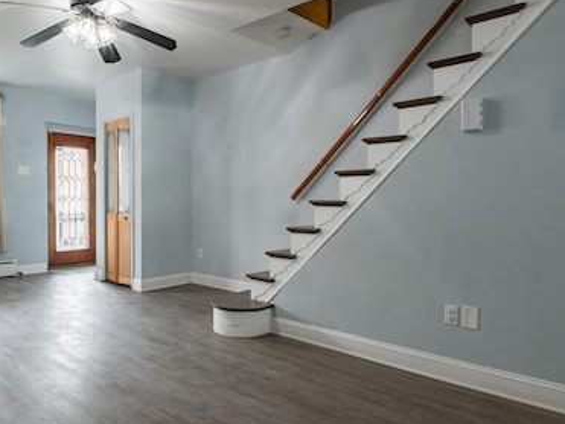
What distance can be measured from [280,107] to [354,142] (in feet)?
3.49

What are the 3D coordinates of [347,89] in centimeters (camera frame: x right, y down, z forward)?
(63, -125, 446)

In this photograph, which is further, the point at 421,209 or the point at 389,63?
the point at 389,63

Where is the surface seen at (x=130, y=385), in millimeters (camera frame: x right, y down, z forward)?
(-1015, 1141, 2772)

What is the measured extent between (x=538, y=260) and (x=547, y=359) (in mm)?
577

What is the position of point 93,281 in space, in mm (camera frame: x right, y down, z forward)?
(-2728, 998, 5895)

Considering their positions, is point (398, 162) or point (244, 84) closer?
point (398, 162)

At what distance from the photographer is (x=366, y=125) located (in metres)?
4.33

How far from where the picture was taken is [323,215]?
374 centimetres

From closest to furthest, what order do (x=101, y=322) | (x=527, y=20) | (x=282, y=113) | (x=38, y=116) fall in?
(x=527, y=20), (x=101, y=322), (x=282, y=113), (x=38, y=116)

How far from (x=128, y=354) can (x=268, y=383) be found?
116cm

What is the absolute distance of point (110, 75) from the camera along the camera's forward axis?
5.46 m

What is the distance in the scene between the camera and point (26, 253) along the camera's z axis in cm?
619

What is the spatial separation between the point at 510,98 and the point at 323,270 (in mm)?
1783

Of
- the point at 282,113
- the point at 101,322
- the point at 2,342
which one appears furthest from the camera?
the point at 282,113

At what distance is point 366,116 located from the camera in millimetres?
4246

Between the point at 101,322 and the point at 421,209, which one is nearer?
the point at 421,209

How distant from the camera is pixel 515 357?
9.67 ft

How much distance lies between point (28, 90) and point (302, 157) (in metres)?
4.49

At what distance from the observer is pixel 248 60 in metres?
5.08

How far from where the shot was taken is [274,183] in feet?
16.7

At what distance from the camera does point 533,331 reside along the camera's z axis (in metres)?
2.89

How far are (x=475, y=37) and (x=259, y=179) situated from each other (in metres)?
2.77
